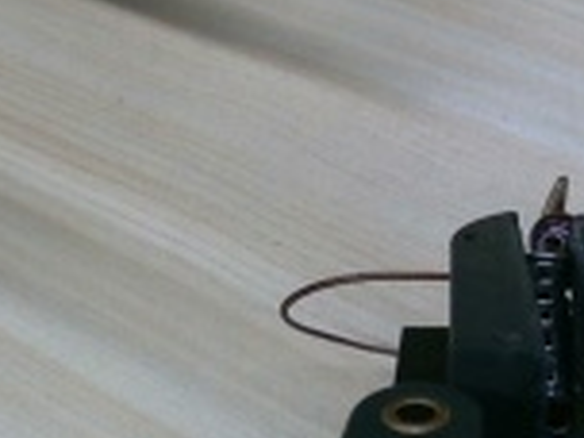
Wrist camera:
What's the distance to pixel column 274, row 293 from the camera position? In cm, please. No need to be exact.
17 centimeters
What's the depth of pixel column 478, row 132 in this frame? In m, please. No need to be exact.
0.17 meters
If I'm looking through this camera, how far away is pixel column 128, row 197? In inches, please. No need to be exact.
8 inches
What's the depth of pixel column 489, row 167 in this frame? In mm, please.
167 millimeters
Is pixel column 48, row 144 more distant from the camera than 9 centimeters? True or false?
true
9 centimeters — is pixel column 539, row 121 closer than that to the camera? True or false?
false
